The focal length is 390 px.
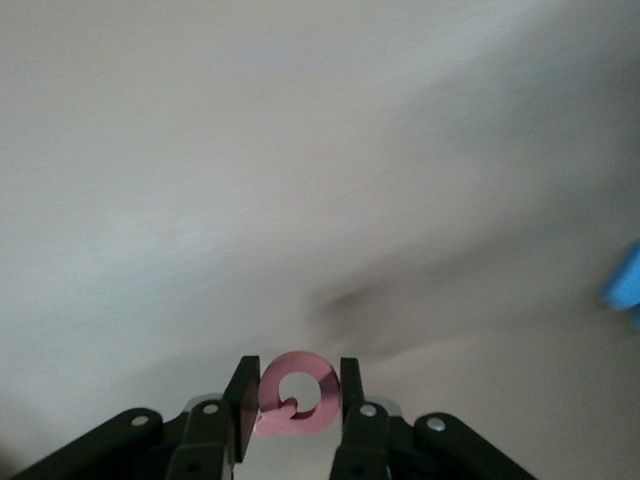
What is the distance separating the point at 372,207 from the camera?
7.25 inches

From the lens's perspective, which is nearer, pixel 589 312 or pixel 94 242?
pixel 589 312

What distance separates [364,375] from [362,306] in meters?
0.037

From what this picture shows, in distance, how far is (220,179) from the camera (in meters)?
0.191

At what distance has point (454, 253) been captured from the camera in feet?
0.601

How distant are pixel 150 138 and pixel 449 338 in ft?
0.585

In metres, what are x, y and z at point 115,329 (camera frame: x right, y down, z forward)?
(-0.115, 0.047, 0.214)

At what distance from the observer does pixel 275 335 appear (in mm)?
202

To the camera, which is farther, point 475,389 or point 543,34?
point 475,389

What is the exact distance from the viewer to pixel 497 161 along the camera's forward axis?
0.174 m

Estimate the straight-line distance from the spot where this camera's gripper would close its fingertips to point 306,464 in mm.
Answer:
77

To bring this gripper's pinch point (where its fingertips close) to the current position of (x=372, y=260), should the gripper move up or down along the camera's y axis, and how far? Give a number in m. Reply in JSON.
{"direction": "up", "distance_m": 0.054}

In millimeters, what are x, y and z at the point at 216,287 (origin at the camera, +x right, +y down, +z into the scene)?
(-55, 22, 202)

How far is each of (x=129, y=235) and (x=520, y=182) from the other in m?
0.195

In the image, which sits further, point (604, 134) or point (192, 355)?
point (192, 355)

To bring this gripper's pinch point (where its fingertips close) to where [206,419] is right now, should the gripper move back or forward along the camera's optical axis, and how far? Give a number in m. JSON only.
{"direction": "back", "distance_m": 0.053}

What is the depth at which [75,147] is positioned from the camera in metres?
0.198

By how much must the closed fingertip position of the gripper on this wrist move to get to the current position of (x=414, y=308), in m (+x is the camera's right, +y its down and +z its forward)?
(0.055, -0.031, 0.026)

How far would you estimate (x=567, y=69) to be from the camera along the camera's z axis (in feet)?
0.538

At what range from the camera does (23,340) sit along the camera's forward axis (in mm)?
224

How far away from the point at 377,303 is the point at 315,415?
6.7 cm

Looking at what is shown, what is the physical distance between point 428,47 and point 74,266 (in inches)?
8.32

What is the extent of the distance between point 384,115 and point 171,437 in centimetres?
15.0

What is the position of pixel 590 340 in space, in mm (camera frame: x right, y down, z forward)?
(127, 46, 182)

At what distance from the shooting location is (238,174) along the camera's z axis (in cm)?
18.9
